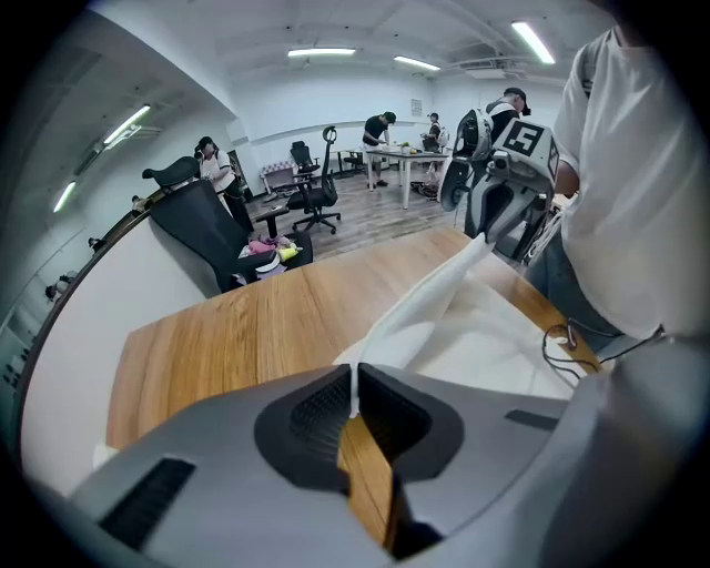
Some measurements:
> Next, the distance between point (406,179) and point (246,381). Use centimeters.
257.2cm or so.
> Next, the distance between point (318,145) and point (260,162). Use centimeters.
153.8cm or so.
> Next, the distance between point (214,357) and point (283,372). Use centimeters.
13.3cm or so.
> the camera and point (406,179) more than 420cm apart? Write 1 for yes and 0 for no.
0
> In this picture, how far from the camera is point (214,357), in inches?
Maybe 8.4in.
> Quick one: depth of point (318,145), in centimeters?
354.6cm.
